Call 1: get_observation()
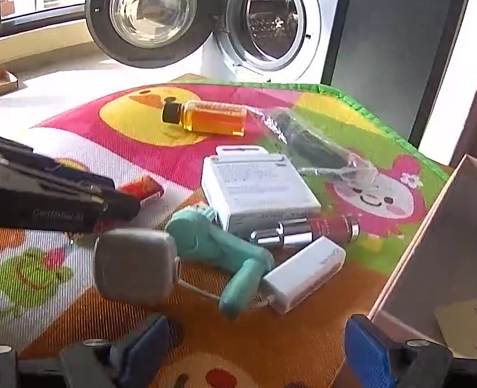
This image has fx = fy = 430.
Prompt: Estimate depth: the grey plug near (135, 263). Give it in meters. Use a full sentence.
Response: From where the picture was taken, the grey plug near (135, 263) is about 0.205 m away.

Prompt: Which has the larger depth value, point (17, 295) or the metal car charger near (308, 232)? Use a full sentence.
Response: In this photo, of point (17, 295) and the metal car charger near (308, 232), the more distant one is the metal car charger near (308, 232).

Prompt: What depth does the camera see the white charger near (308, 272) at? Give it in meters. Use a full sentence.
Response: The white charger near (308, 272) lies at roughly 0.251 m from the camera.

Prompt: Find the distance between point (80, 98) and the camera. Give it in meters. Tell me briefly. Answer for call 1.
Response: Measured from the camera, point (80, 98) is 1.688 m away.

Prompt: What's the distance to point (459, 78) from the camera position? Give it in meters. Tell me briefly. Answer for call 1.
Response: The distance between the lens and point (459, 78) is 1.028 m.

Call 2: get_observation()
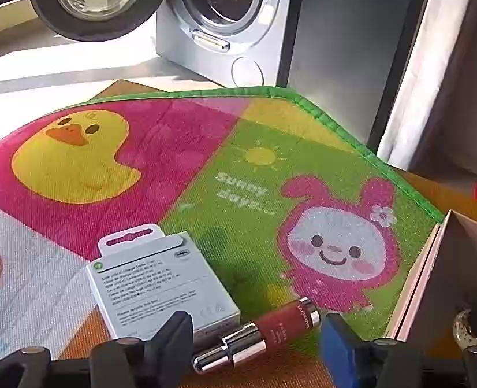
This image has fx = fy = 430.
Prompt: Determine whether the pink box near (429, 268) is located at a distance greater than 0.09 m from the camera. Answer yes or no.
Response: Yes

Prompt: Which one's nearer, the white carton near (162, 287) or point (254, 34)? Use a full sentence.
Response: Looking at the white carton near (162, 287) and point (254, 34), what sits nearer the lens is the white carton near (162, 287).

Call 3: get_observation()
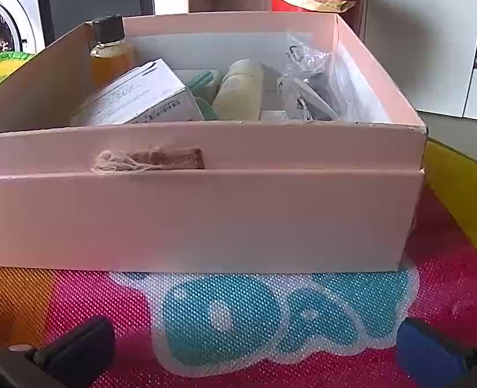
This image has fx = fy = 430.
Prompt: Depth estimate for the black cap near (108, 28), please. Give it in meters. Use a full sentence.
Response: Along the camera's viewing axis, the black cap near (108, 28) is 0.256 m out.

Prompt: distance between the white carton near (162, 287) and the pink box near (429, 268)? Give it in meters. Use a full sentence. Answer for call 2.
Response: distance from the white carton near (162, 287) to the pink box near (429, 268) is roughly 0.144 m

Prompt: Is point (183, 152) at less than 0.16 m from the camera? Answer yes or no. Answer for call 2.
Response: No

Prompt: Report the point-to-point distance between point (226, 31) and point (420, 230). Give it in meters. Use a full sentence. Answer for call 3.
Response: A string stretched from point (226, 31) to point (420, 230) would measure 0.201 m.

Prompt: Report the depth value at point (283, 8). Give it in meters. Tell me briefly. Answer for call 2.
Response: The depth of point (283, 8) is 1.190 m.

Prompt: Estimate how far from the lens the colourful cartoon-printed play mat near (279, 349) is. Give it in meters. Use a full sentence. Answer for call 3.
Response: Relative to the camera, the colourful cartoon-printed play mat near (279, 349) sits at a depth of 0.148 m.

